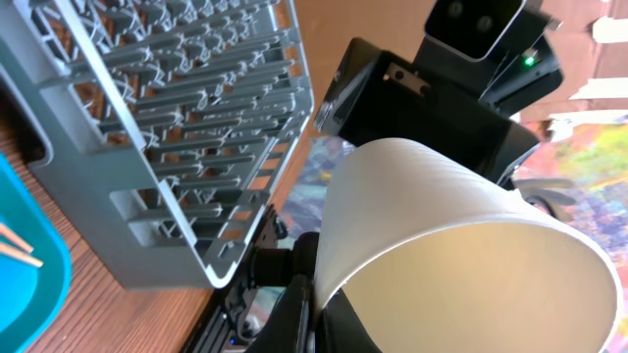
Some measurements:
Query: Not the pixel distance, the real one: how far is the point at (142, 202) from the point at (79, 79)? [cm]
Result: 10.3 centimeters
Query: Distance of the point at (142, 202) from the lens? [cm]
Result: 26.3 centimeters
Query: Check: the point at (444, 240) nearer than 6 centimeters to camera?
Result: no
